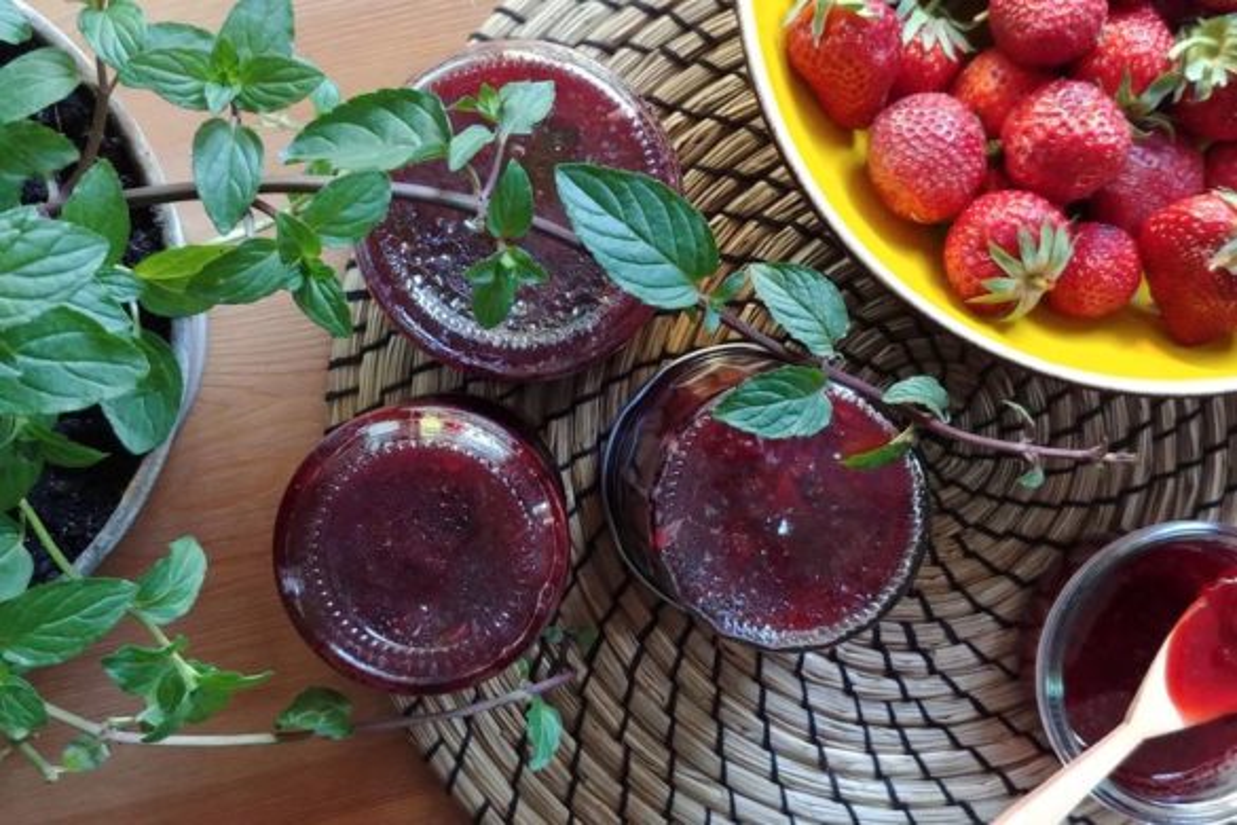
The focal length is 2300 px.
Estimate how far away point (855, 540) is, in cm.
55.2
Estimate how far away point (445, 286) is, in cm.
55.5
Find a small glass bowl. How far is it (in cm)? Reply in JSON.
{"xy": [789, 515], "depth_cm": 54.9}
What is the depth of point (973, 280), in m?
0.545
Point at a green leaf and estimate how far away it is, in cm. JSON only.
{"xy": [377, 132], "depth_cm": 46.8}
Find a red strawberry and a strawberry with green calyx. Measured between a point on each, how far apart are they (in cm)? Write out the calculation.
Red strawberry: pixel (927, 157), depth: about 54.4 cm
Strawberry with green calyx: pixel (1007, 252), depth: about 54.1 cm
Gap across the image: about 2.9 cm
Depth gap = 54.4 - 54.1 = 0.3 cm
Distance = sqrt(gap across the image^2 + depth gap^2) = sqrt(2.9^2 + 0.3^2) = 2.9 cm
